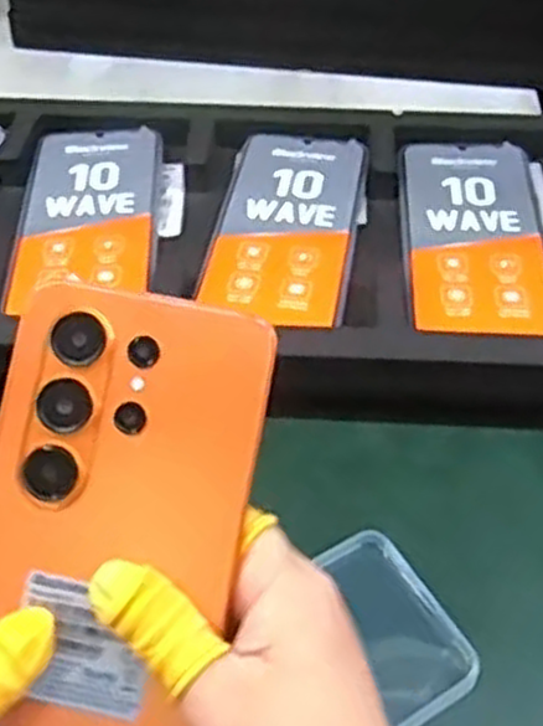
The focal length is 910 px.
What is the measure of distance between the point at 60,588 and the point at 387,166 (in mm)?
361

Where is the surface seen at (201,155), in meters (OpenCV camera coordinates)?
(-0.043, -0.128, 0.551)

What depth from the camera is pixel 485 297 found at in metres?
0.47

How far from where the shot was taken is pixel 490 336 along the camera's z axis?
450mm

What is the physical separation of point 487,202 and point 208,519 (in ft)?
1.07

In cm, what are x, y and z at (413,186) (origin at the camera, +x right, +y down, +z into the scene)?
(8.5, -10.6, 53.7)

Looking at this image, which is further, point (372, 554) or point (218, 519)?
point (372, 554)

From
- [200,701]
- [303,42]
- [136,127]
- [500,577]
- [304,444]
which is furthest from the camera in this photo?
[303,42]

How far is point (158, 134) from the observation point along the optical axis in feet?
1.90

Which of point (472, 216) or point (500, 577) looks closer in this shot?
point (500, 577)

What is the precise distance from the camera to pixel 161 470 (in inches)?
10.72

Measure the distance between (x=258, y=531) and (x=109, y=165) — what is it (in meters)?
0.34

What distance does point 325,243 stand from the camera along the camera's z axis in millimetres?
505

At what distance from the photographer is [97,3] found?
0.67 meters

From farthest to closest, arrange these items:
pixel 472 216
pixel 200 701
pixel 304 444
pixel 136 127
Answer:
1. pixel 136 127
2. pixel 472 216
3. pixel 304 444
4. pixel 200 701

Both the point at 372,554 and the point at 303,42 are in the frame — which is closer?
the point at 372,554

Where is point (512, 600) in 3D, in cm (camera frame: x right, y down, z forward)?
(10.7, 10.4, 41.1)

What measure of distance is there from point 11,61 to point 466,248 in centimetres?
40.7

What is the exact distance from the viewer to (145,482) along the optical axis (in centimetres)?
27.2

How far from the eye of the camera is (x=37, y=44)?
2.303 feet

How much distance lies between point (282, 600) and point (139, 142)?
386 millimetres

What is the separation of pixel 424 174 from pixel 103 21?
0.30m

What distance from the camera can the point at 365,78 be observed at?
665 mm
